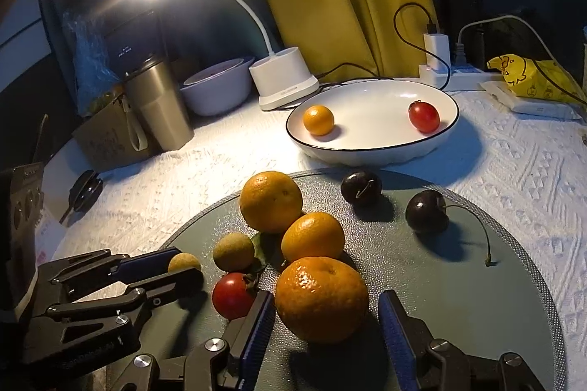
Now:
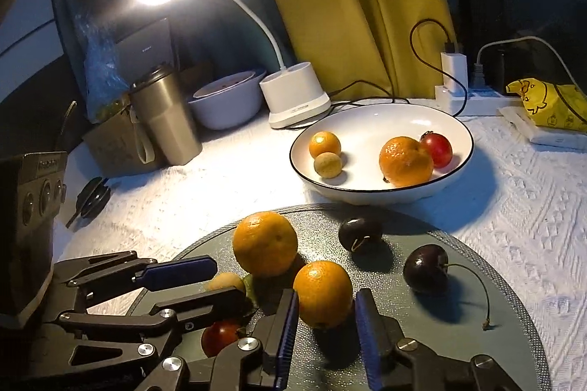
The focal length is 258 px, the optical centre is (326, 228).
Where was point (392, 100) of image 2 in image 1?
[378, 79]
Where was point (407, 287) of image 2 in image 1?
[409, 231]
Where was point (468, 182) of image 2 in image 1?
[455, 145]
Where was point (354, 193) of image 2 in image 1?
[351, 153]
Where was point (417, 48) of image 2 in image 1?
[400, 29]
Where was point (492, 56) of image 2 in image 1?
[472, 37]
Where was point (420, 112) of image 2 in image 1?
[407, 87]
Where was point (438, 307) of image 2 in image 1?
[440, 246]
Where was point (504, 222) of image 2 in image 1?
[493, 177]
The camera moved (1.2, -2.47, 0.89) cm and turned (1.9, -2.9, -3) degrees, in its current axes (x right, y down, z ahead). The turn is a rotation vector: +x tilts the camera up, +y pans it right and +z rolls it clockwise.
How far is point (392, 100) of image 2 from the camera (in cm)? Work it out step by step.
Same point in image 1: (378, 79)
Lens distortion: too large to triangulate
Depth by eye ≈ 37.1 cm
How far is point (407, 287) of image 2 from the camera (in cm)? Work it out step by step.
Same point in image 1: (409, 231)
Lens distortion: small
Without the rotation = (409, 231) rotated by (-1.9, 2.9, 3) degrees = (423, 244)
Shift in y = 244 − 287 = -43 px
Pixels from centre = 244 − 228 = 16 px
Depth = (focal length × move down − pixels from centre × move ahead) / shift = (258 × (-2.47) − 16 × 0.89) / (-43) = (-637.26 − 14.24) / (-43) = -651.5 / (-43) = 15.2 cm
